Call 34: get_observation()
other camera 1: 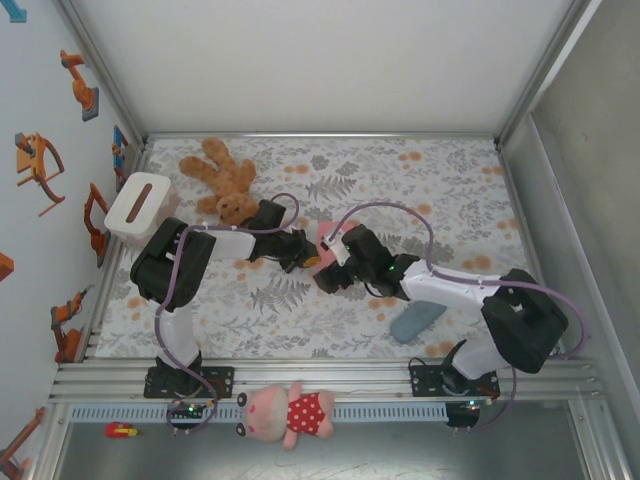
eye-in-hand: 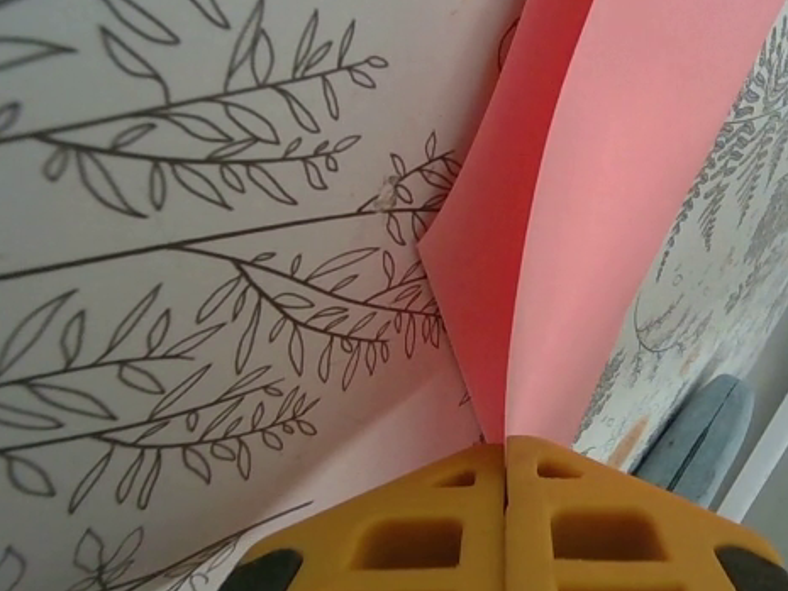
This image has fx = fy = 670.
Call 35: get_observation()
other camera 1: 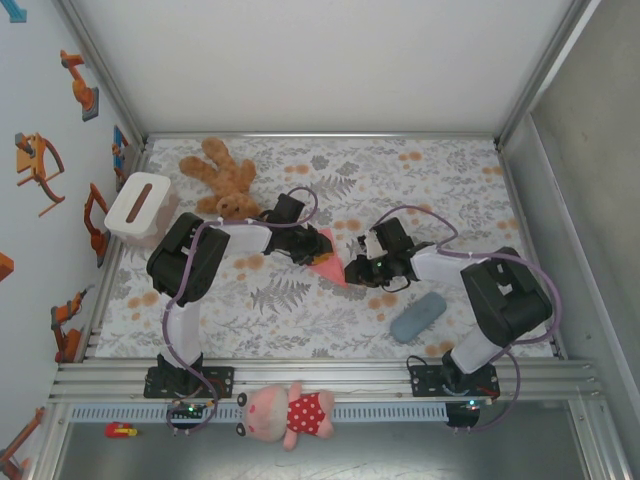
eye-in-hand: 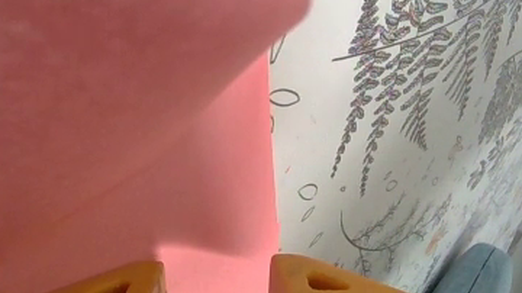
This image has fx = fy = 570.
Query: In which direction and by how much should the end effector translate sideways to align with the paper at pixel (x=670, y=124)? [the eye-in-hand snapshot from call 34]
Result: About 1.3 inches to the right, I think.
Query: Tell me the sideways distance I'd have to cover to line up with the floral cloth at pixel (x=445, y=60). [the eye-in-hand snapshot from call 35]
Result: Best guess: 2.7 inches to the right.
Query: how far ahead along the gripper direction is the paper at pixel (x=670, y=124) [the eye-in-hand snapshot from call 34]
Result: About 2.2 inches, forward only.
